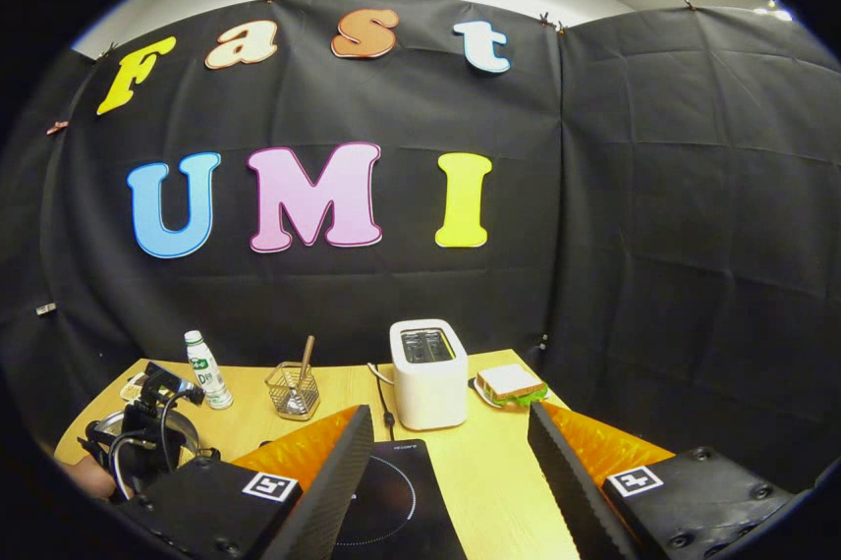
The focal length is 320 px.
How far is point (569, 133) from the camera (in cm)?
101.7
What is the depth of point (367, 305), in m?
0.904
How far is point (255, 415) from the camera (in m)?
0.517
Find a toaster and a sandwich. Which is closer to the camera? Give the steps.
Toaster: pixel (428, 374), depth ≈ 48.0 cm
Sandwich: pixel (510, 383), depth ≈ 58.9 cm
Compare the depths: 48.0 < 58.9
Closer: toaster
